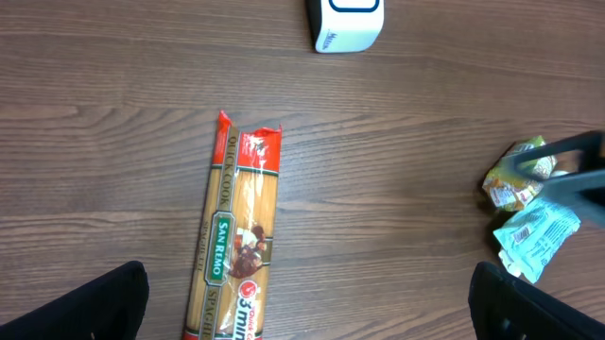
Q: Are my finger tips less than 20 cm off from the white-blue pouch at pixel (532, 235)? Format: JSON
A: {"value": false}
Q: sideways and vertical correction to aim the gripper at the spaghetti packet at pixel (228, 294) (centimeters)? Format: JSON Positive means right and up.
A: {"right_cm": -8.1, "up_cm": -19.1}
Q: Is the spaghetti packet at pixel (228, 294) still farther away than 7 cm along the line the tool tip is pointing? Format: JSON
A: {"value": true}
